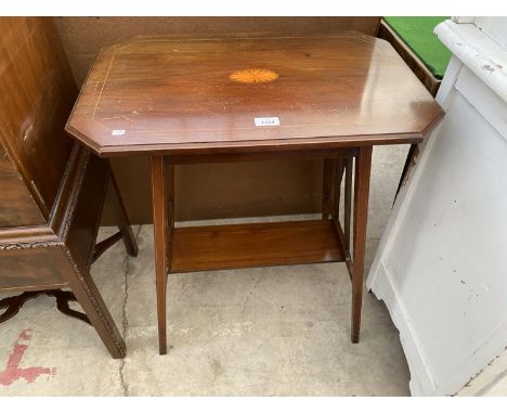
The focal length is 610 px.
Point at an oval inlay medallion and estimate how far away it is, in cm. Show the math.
Location: (254, 76)
Edge pixels: (229, 76), (277, 76)
Span in the image = 277 - 229 = 48 px
Actual span ≈ 10.6 cm
Distance from the camera = focal length · actual span / span in the image = 610 · 10.6 / 48 = 134.7 cm
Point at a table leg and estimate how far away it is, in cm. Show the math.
Location: (360, 233)
Edge pixels: (355, 341), (364, 146)
Span in the image = √((364 - 355)² + (341 - 146)²) = 195 px
Actual span ≈ 43.6 cm
Distance from the camera = focal length · actual span / span in the image = 610 · 43.6 / 195 = 136.4 cm
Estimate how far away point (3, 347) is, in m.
1.685
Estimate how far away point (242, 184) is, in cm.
195.5
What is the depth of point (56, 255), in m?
1.283
